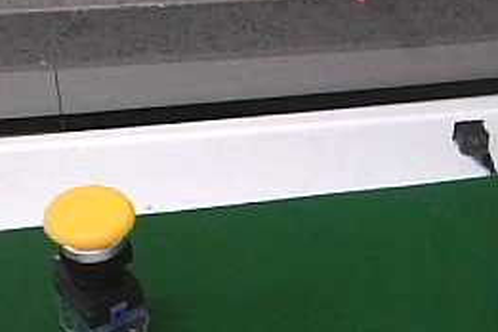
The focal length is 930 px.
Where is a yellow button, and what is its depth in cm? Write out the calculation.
Location: (90, 216)
Endpoints: (44, 218), (134, 218)
Span in the image = 134 − 44 = 90 px
Physical span ≈ 3.6 cm
Distance from the camera = focal length × physical span ÷ span in the image = 930 × 3.6 ÷ 90 = 37.2 cm
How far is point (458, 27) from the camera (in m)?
0.66
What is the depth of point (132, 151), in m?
0.65
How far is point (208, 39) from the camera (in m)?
0.63
